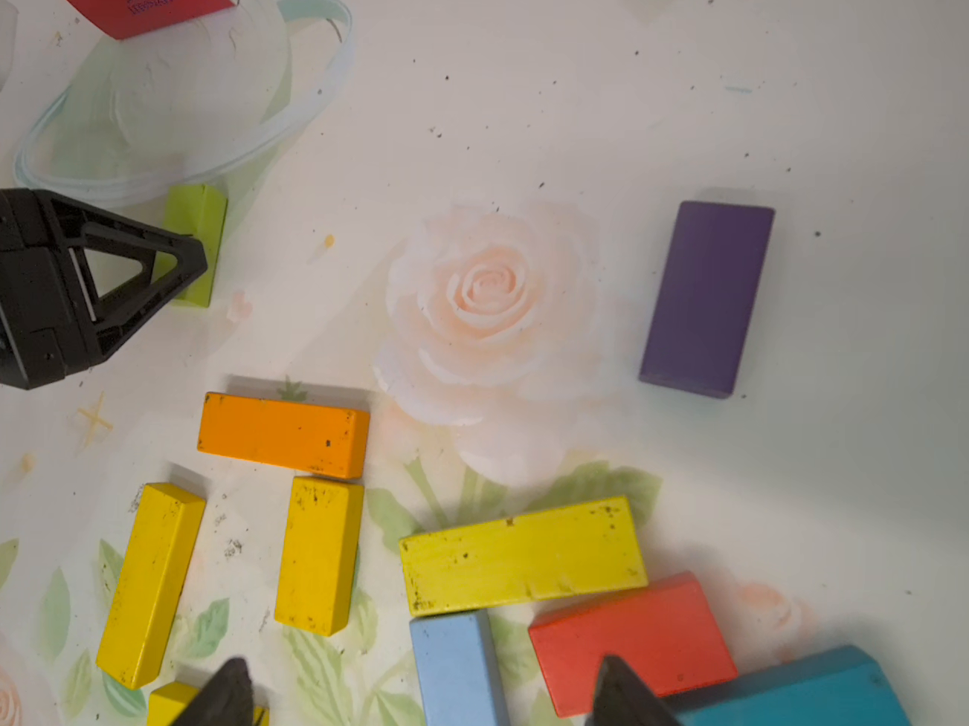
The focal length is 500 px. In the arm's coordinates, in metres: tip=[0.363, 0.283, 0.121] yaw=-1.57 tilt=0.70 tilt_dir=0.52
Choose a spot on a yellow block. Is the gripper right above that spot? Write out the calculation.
Yellow block: at (519, 553)
Where the gripper would land: (526, 568)
Offset right in the image ≈ -0.002 m
Offset up in the image ≈ 0.005 m
Image right, in the arm's axes = (cos(yaw), sin(yaw)) = (cos(-1.57), sin(-1.57)) = (0.001, -1.000)
Image up, in the arm's axes = (-sin(yaw), cos(yaw)) = (1.000, 0.001)
Move = offset right × image right + offset up × image up = -0.002 × (0.001, -1.000) + 0.005 × (1.000, 0.001) = (0.005, 0.002) m
New position = tip + move = (0.363, 0.283) + (0.005, 0.002) = (0.368, 0.285) m
Length of the move = √(0.005² + 0.002²) = 0.005 m
Lined up (within 0.02 m)? 0.005 < 0.02, so yes
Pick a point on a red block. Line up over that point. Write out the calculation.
Red block: at (633, 641)
Where the gripper would land: (526, 568)
Offset right in the image ≈ 0.036 m
Offset up in the image ≈ -0.019 m
Image right, in the arm's axes = (cos(yaw), sin(yaw)) = (cos(-1.57), sin(-1.57)) = (0.001, -1.000)
Image up, in the arm's axes = (-sin(yaw), cos(yaw)) = (1.000, 0.001)
Move = offset right × image right + offset up × image up = 0.036 × (0.001, -1.000) + (-0.019) × (1.000, 0.001) = (-0.019, -0.036) m
New position = tip + move = (0.363, 0.283) + (-0.019, -0.036) = (0.344, 0.247) m
Length of the move = √((-0.019)² + (-0.036)²) = 0.041 m
Lined up to begin with (within 0.02 m)? 0.041 ≥ 0.02, so no
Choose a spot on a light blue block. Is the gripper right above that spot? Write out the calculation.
Light blue block: at (462, 703)
Where the gripper would land: (526, 568)
Offset right in the image ≈ -0.024 m
Offset up in the image ≈ -0.047 m
Image right, in the arm's axes = (cos(yaw), sin(yaw)) = (cos(-1.57), sin(-1.57)) = (0.001, -1.000)
Image up, in the arm's axes = (-sin(yaw), cos(yaw)) = (1.000, 0.001)
Move = offset right × image right + offset up × image up = -0.024 × (0.001, -1.000) + (-0.047) × (1.000, 0.001) = (-0.047, 0.024) m
New position = tip + move = (0.363, 0.283) + (-0.047, 0.024) = (0.316, 0.307) m
Length of the move = √((-0.047)² + 0.024²) = 0.053 m
Lined up (within 0.02 m)? 0.053 ≥ 0.02, so no
